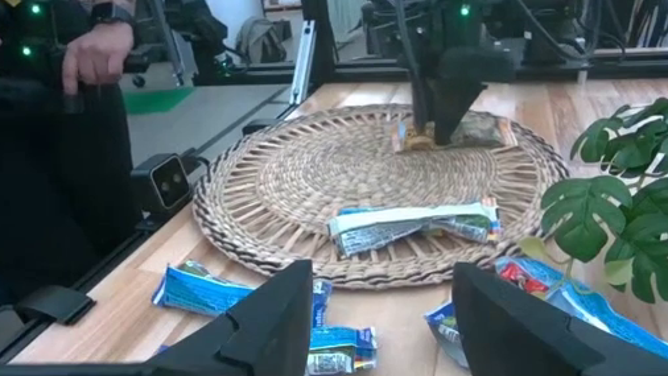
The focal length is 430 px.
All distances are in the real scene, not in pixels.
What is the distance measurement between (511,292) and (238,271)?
0.295 meters

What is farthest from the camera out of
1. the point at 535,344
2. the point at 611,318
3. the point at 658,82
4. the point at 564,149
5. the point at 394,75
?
the point at 394,75

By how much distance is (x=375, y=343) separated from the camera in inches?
10.03

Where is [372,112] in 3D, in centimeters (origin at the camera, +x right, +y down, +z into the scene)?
(5.5, -10.4, 59.8)

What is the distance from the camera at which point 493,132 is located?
1.635 feet

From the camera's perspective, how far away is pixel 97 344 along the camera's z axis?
0.988 feet

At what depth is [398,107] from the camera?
1.986ft

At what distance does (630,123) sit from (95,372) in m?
0.332

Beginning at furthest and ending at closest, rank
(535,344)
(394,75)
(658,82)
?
(394,75)
(658,82)
(535,344)

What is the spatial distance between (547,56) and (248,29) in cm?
380.7

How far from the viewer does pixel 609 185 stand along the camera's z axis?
263mm

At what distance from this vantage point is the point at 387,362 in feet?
0.845

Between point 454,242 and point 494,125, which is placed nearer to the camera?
point 454,242

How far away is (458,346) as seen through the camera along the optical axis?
0.248 m

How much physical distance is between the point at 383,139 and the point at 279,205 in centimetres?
17.4

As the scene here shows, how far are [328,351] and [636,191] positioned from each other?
0.221 m

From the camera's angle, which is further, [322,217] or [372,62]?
[372,62]

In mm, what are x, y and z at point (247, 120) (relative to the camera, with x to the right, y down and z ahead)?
(-142, -111, 717)

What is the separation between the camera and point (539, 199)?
372mm

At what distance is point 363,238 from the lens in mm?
342

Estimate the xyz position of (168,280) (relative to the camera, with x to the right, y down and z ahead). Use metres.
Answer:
(-0.122, 0.068, 0.315)

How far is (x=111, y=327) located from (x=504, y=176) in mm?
365
